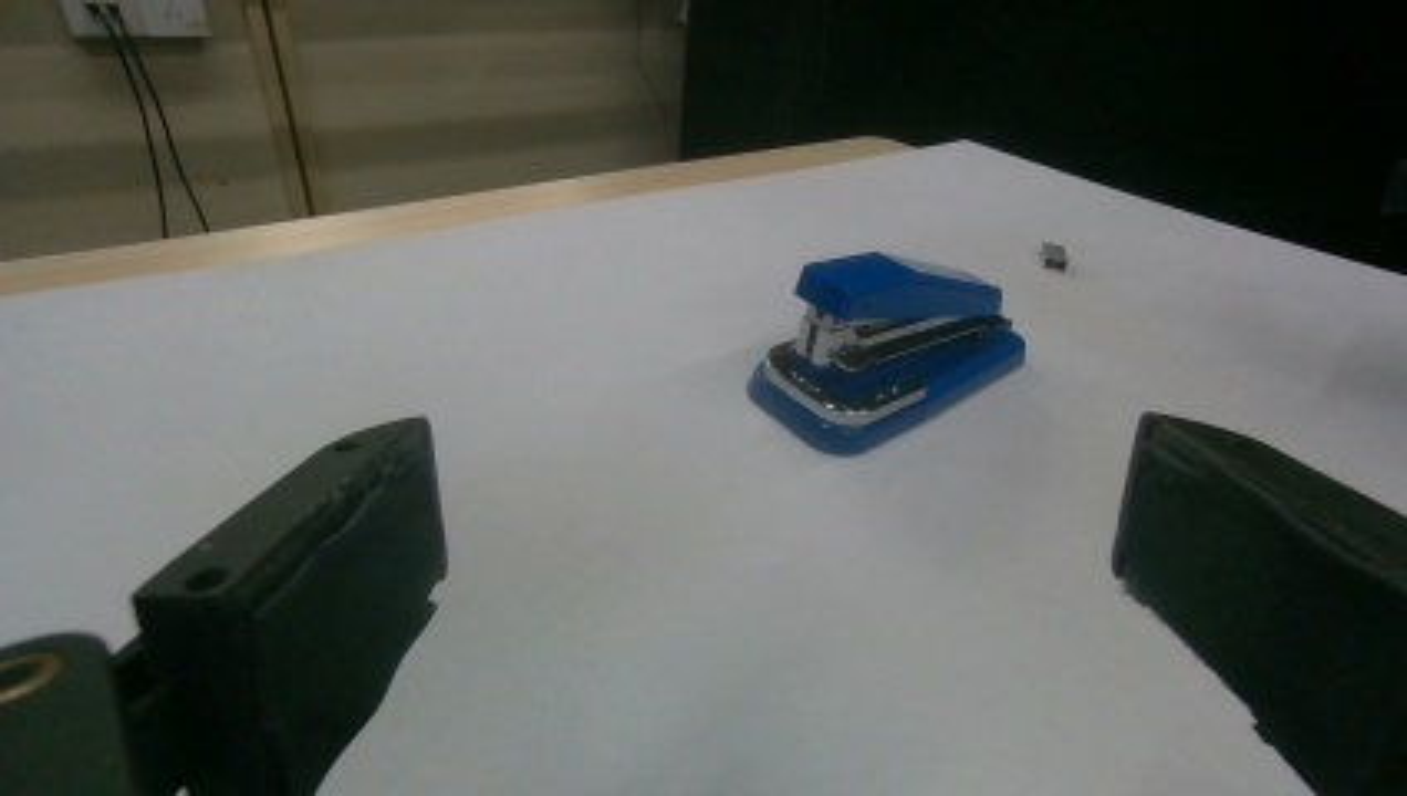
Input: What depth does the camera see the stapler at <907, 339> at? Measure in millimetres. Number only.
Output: 288
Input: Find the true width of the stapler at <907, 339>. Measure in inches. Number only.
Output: 3
